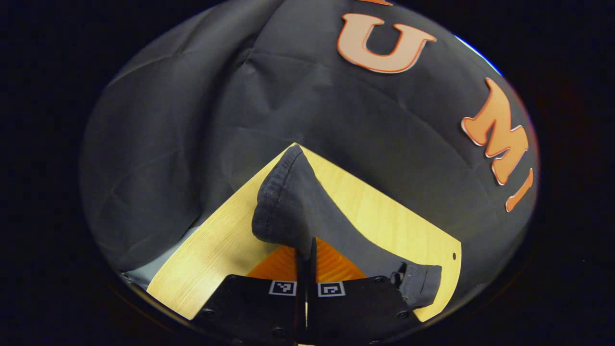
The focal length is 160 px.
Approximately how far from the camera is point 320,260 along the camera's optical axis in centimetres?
10.2

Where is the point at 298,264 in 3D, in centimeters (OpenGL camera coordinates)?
(-0.7, -7.6, -10.0)

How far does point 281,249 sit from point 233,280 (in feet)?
0.213

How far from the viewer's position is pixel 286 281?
0.070m

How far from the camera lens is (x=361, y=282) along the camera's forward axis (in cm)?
6.2

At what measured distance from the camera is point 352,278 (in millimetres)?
76

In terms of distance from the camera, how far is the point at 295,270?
0.087 m

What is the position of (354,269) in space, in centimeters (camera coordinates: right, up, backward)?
(3.3, -7.4, -8.6)

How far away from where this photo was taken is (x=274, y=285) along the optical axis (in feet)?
0.206

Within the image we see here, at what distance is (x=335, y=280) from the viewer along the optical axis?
0.247ft

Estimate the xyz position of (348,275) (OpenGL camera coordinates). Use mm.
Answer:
(28, -74, -80)

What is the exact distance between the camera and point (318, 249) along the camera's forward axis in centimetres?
11.9

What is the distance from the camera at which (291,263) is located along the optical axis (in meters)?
0.098
